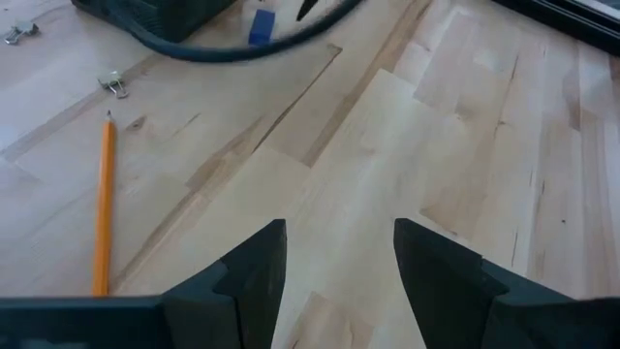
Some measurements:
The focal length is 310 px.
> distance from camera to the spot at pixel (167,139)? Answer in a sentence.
It's 22cm away.
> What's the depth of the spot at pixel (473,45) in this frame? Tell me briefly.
Somewhere near 39cm.
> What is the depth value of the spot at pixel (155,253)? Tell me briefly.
Roughly 18cm from the viewpoint.
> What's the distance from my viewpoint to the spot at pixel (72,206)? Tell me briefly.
Looks like 18cm.
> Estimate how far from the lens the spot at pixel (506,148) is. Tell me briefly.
Around 30cm.
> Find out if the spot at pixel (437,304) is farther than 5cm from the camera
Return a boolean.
True
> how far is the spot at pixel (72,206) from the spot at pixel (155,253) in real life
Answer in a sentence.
I get 6cm.
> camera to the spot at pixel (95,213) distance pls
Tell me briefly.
About 18cm.
